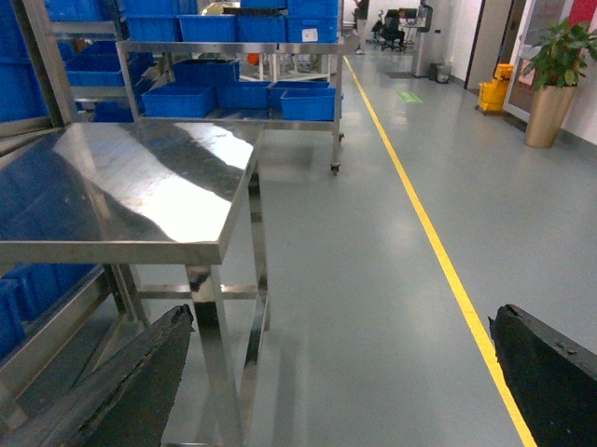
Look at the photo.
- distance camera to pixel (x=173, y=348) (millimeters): 87
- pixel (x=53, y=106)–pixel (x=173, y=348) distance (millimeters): 1194
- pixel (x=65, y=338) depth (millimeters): 1134
